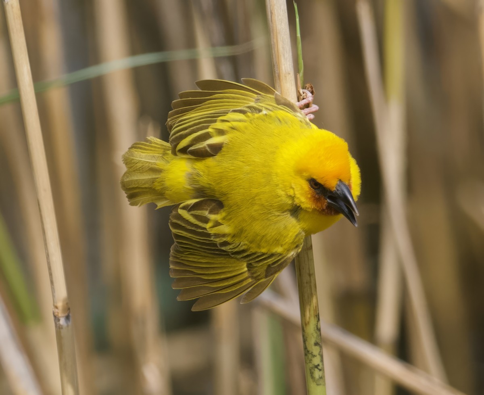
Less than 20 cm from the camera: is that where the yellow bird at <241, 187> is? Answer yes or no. no
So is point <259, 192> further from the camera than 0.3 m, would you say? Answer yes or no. yes
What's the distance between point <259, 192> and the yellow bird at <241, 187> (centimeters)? 1.0 cm
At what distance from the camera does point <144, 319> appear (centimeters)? 49.4 cm
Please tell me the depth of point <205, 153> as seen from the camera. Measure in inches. 15.7 in
